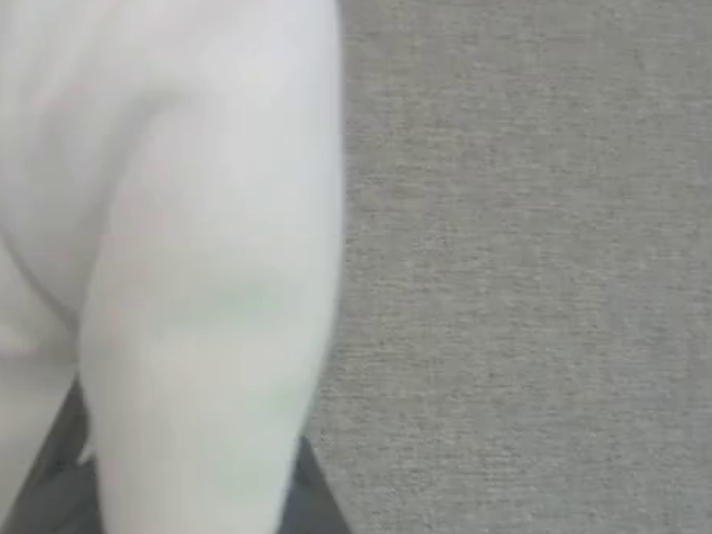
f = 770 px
Query: Range to the spot at (x=598, y=481) (centimeters)? Reply in plain English.
Result: It's roughly 19.1 cm from the lens.
Query: At what distance from the camera does the spot at (x=626, y=450) appear (centimeters)? Reply in plain English.
Result: 19.6 cm or so.
Query: How much distance separates the camera from the spot at (x=371, y=157) (centimeters)? Reply in plain English.
Result: The depth is 19.1 cm.
Query: In this picture, how far from the camera is the spot at (x=521, y=349) (centimeters)? Reply in plain English.
Result: Somewhere near 19.3 cm.
Query: please estimate depth for the spot at (x=628, y=8)
Measure in centimeters. Reply in plain English.
Result: Roughly 23.6 cm.
